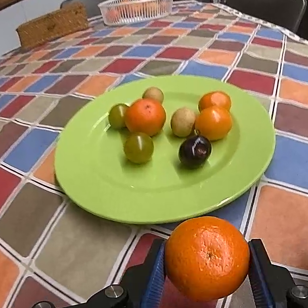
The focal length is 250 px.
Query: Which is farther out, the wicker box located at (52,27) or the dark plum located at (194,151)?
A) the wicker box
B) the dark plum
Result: A
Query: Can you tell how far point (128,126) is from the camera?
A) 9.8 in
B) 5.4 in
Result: A
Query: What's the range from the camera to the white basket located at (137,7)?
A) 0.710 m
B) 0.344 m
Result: A
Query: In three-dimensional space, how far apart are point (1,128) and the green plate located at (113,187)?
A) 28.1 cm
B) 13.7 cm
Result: A
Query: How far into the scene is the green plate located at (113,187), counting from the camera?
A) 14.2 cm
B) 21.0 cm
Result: B
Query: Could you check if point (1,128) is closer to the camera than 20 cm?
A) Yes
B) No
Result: B
